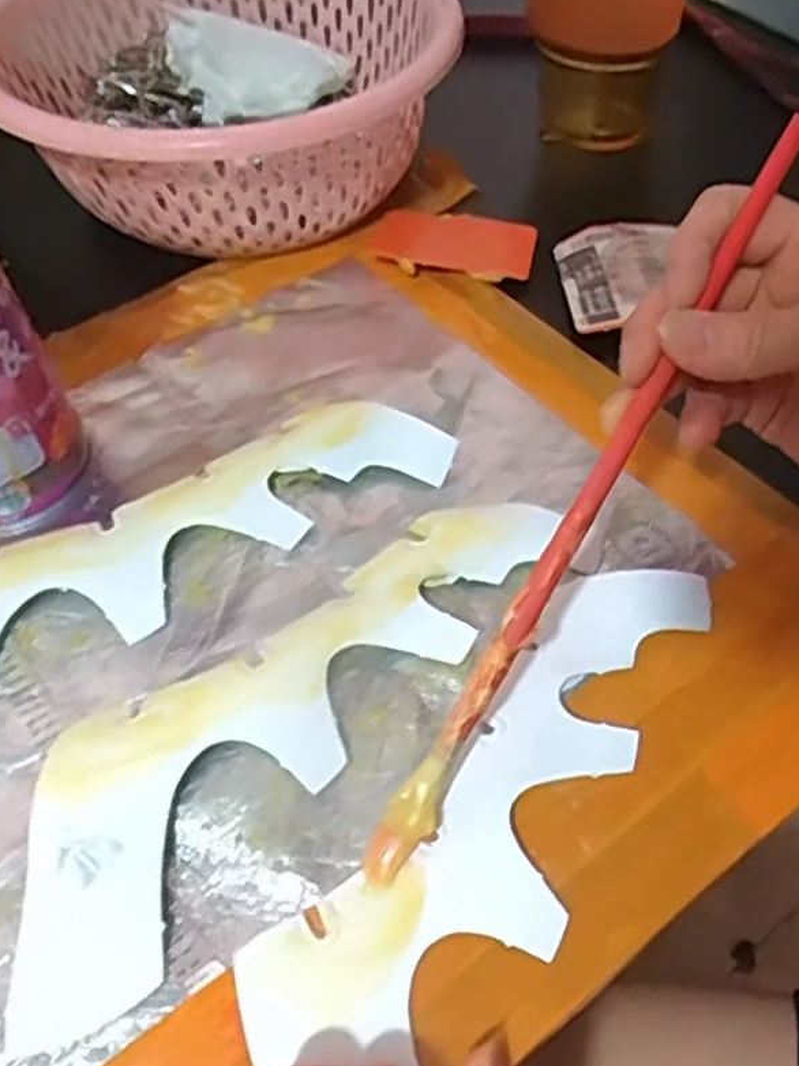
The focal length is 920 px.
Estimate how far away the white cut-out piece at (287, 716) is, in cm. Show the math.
Edge pixels: (517, 507), (5, 1053)
Physical size: about 24.4 cm
Apparent size = sqrt((517 - 5)^2 + (1053 - 507)^2) = 749 px
Depth = focal length * physical size / apparent size = 920 * 24.4 / 749 = 30.0 cm
